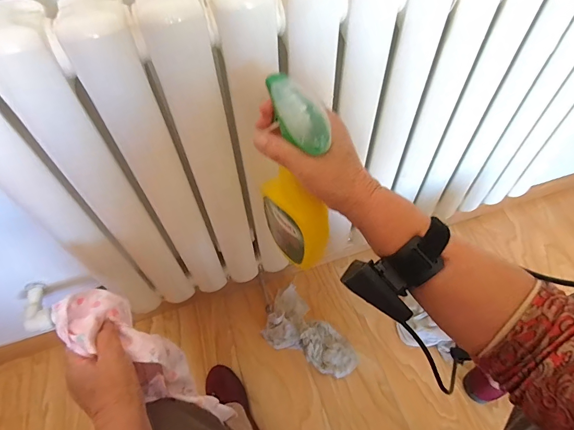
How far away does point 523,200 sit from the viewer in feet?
3.801

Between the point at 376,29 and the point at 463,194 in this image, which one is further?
the point at 463,194

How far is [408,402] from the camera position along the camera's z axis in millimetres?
823

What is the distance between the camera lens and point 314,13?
13.93 inches

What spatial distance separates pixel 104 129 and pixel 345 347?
74.3 cm

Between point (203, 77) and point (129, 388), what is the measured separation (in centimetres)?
33.7

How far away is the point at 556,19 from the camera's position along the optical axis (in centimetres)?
44.4

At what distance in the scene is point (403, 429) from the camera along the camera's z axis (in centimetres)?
80.5

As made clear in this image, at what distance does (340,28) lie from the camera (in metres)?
0.381

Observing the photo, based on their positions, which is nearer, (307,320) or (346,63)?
(346,63)

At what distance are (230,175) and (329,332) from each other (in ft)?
1.854

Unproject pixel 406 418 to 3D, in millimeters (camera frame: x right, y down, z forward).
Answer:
(270, 458, 808)

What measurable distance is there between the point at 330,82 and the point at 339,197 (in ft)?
0.599

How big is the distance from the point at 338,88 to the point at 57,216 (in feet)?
1.289

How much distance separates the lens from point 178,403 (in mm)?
464

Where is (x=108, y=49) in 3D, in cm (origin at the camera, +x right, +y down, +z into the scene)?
(-16.5, -15.3, 32.5)

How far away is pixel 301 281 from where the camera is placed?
1.029 m

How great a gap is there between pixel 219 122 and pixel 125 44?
13.1 cm

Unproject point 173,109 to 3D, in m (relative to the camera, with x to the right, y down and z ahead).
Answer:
(-0.126, -0.117, 0.392)

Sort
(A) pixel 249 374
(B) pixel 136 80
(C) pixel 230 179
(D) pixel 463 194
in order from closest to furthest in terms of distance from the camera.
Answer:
(B) pixel 136 80
(C) pixel 230 179
(D) pixel 463 194
(A) pixel 249 374

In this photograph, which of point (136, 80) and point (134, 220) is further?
point (134, 220)

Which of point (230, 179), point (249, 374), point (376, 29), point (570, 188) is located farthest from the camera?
point (570, 188)

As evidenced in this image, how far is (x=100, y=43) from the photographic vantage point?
31.9 centimetres
